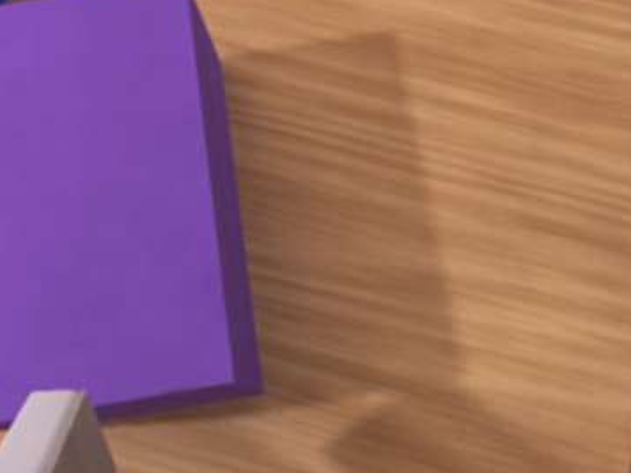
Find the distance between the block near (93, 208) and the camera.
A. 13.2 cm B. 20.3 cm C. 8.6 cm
A

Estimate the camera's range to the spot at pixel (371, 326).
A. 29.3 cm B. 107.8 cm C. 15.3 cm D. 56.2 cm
C

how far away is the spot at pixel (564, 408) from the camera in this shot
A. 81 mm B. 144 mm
B

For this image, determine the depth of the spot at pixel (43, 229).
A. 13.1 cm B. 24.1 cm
A

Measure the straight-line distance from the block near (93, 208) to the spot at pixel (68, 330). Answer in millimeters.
23 mm

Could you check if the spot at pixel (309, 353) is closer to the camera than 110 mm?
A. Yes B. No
B

